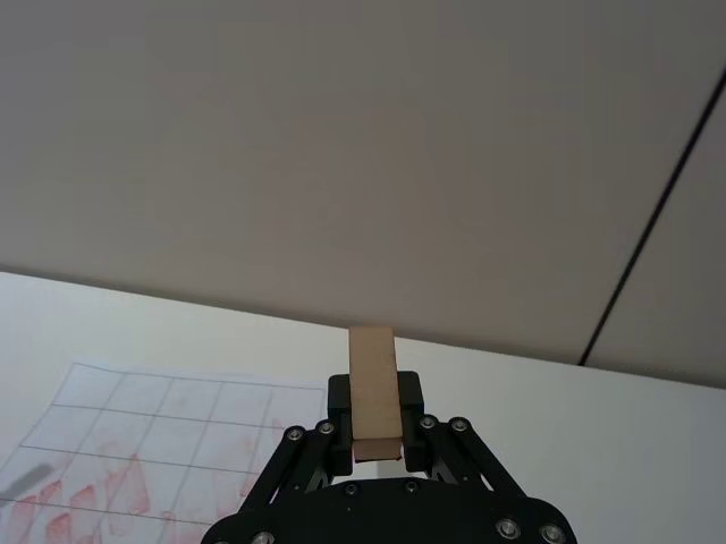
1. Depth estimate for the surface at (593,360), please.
13.4 inches.
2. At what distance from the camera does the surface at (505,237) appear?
11.3 inches.
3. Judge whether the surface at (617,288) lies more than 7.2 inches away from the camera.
Yep.
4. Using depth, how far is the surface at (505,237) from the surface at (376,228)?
3.3 inches.
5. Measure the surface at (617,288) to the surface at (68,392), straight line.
15.5 inches.
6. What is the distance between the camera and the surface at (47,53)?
10.7 inches.
